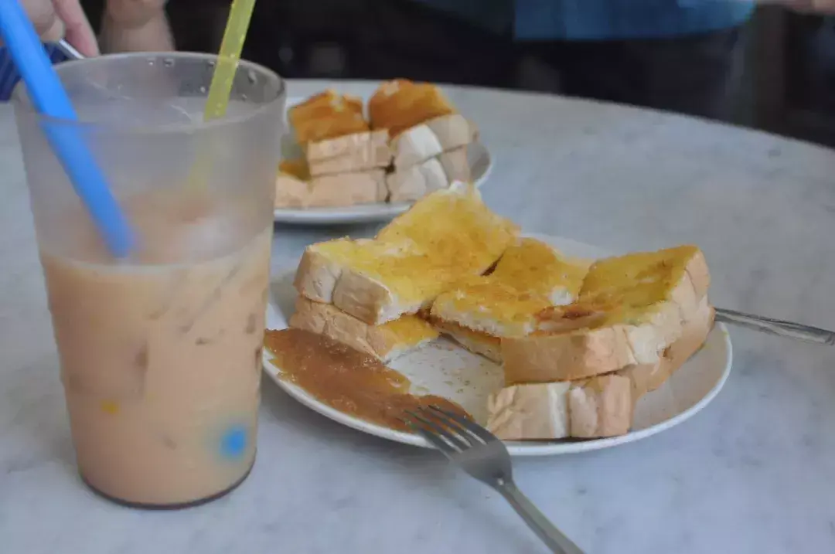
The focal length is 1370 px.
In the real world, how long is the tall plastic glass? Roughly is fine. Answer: 16 centimeters.
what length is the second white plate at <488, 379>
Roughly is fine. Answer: 19 centimeters.
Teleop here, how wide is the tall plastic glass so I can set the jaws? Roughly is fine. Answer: 8 centimeters.
